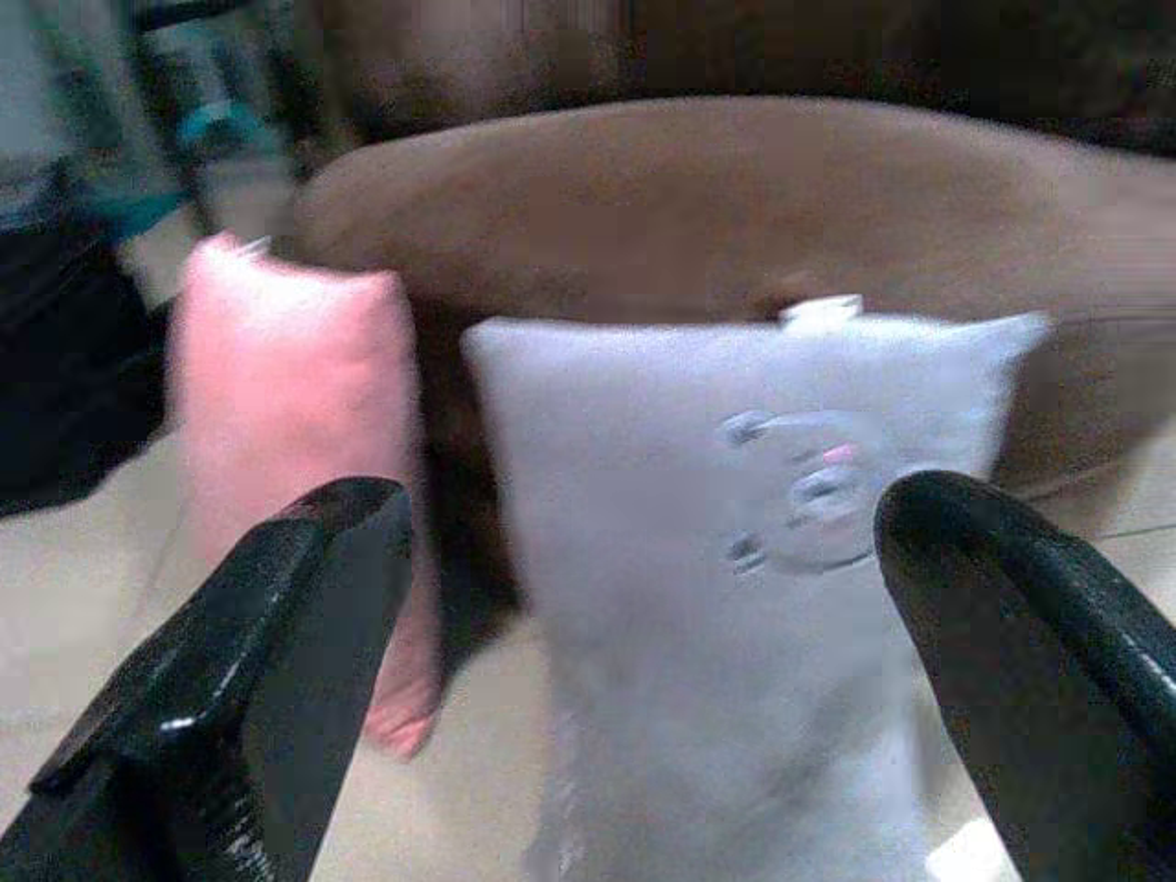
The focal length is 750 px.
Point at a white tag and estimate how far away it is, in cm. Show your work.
Pixel: (822, 313)
Endpoints: (779, 318), (862, 309)
Size in pixels = √((862 − 779)² + (318 − 309)²) = 83 px
Physical size ≈ 4.1 cm
Distance from the camera = focal length × physical size / size in pixels = 750 × 4.1 / 83 = 37.0 cm
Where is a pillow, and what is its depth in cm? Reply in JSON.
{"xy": [695, 476], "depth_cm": 36.4}
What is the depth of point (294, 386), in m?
0.490
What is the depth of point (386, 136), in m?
0.828
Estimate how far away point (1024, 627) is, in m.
0.071
